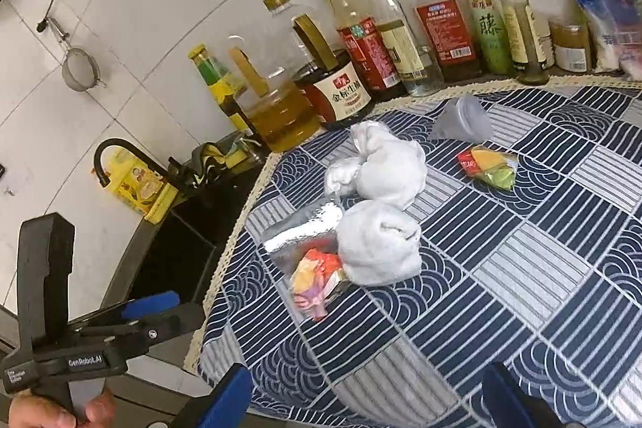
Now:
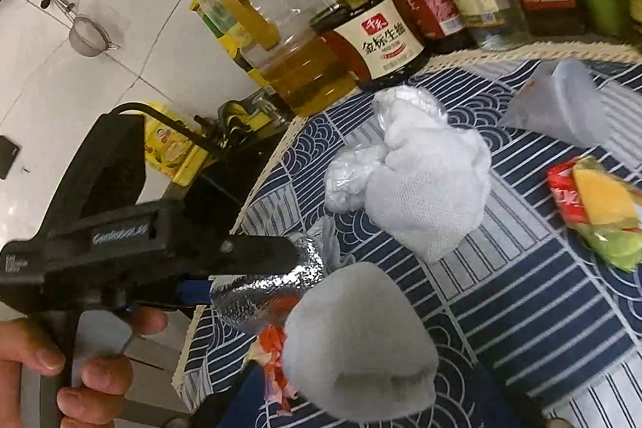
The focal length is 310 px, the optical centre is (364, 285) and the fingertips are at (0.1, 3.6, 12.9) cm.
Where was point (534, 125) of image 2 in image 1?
[447, 136]
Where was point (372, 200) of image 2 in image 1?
[363, 180]
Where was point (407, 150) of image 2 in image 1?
[382, 151]
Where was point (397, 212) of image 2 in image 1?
[379, 184]
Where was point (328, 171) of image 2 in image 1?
[329, 171]
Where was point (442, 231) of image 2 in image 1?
[406, 190]
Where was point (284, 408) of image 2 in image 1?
[320, 317]
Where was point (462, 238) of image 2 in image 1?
[415, 196]
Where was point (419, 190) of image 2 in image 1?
[391, 170]
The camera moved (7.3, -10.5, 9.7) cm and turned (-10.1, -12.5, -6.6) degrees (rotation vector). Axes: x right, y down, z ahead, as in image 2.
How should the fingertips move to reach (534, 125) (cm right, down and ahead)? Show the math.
Match in image 1: (447, 136)
Lens distortion: large, but it has little effect on this depth
Without the rotation = (447, 136) rotated by (10.1, 12.5, 6.6) degrees = (565, 59)
Parallax in y = 59 - 125 = -66 px
Pixels from centre = 59 - 285 = -226 px
Depth = (focal length * move down - pixels from centre * move ahead) / parallax = (310 * (-10.5) - (-226) * 9.7) / (-66) = (-3255 - (-2192.2)) / (-66) = -1062.8 / (-66) = 16.1 cm
Right of the camera ~ 11.1 cm
Down from the camera ~ -10.5 cm
Offset = (right, down, depth) - fingertips = (11.1, -10.5, 16.1) - (0.1, 3.6, 12.9) = (11.0, -14.1, 3.2) cm
Between the fingers? no
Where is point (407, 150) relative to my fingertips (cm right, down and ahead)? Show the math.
Match in image 1: (382, 151)
Lens distortion: small
Without the rotation = (382, 151) rotated by (10.1, 12.5, 6.6) degrees = (479, 79)
Parallax in x = 479 - 407 = 72 px
Pixels from centre = 479 - 364 = 115 px
Depth = (focal length * move right - pixels from centre * move ahead) / parallax = (310 * 7.3 - 115 * 9.7) / 72 = (2263 - 1115.5) / 72 = 1147.5 / 72 = 15.9 cm
Right of the camera ~ 2.3 cm
Down from the camera ~ -7.4 cm
Offset = (right, down, depth) - fingertips = (2.3, -7.4, 15.9) - (0.1, 3.6, 12.9) = (2.2, -11.0, 3.0) cm
Between the fingers? no
